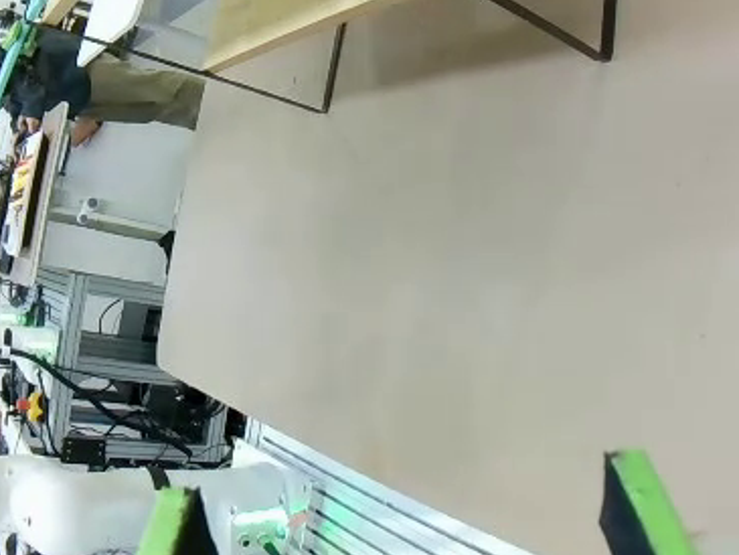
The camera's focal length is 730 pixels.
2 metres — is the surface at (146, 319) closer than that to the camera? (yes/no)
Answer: No.
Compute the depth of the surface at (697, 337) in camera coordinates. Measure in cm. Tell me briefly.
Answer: Along the camera's viewing axis, the surface at (697, 337) is 42.9 centimetres out.
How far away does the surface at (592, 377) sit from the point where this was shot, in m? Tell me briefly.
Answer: The distance between the lens and the surface at (592, 377) is 0.492 metres.
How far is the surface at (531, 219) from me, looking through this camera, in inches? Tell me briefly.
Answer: The surface at (531, 219) lies at roughly 22.1 inches from the camera.
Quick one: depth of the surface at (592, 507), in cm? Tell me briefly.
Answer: Along the camera's viewing axis, the surface at (592, 507) is 47.3 centimetres out.
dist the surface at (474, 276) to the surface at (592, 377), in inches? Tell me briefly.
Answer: The straight-line distance between the surface at (474, 276) and the surface at (592, 377) is 5.8 inches.
